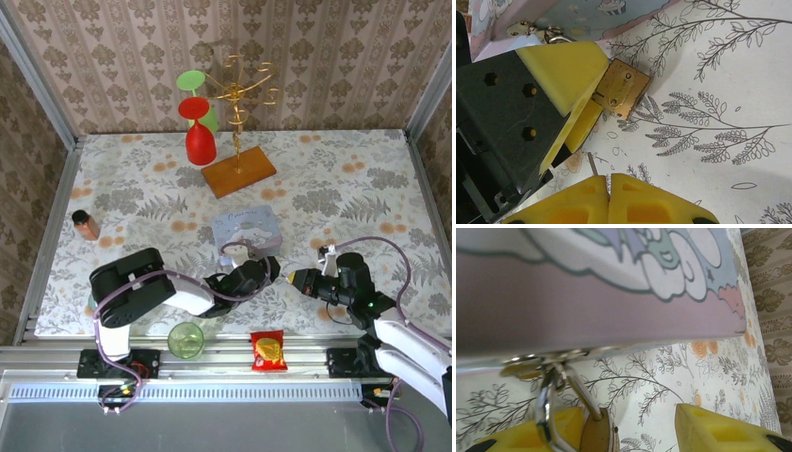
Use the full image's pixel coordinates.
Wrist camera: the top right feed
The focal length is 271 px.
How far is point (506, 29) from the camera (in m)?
0.175
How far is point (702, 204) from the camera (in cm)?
13.0
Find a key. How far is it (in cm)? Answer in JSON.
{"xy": [589, 162], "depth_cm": 20.5}
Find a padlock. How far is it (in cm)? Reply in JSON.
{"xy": [621, 88], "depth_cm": 16.8}
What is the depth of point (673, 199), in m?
0.071
